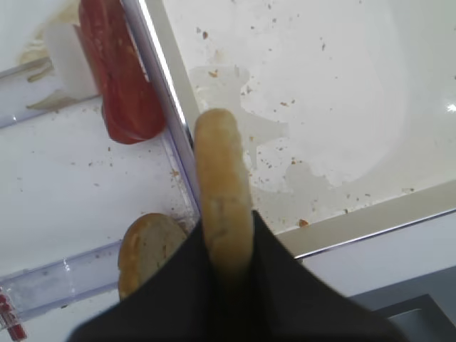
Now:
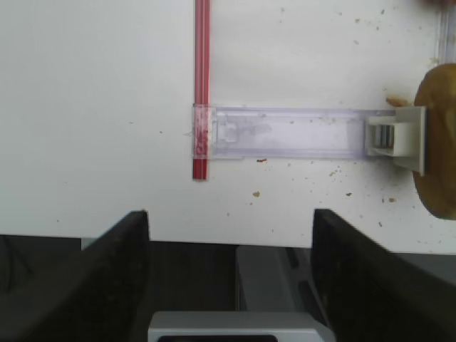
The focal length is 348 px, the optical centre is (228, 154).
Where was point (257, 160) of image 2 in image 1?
[61, 307]
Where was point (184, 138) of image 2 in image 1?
out of view
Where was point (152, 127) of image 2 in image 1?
out of view
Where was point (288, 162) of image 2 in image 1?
[88, 301]
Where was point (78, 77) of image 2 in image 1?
out of view
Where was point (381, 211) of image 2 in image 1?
hidden
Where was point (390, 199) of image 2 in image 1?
hidden
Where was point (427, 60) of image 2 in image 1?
[169, 175]
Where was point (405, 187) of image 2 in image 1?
hidden
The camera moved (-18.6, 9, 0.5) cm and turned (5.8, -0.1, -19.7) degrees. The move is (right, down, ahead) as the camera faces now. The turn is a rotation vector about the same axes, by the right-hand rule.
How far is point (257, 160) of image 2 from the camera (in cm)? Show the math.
Match in image 1: (61, 307)
Lens distortion: small
With the camera's turn undone = (61, 307) rotated by (-5.8, 0.1, 19.7) degrees = (5, 281)
Parallax in x = 5 - 257 = -252 px
Pixels from centre = 5 - 228 = -223 px
Depth = (focal length · move right - pixels from centre · move ahead) / parallax = (348 · (-18.6) - (-223) · 0.5) / (-252) = (-6472.8 - (-111.5)) / (-252) = -6361.3 / (-252) = 25.2 cm
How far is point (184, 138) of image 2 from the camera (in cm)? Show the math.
Match in image 1: out of view, so can't triangulate
Depth ≈ 25.3 cm
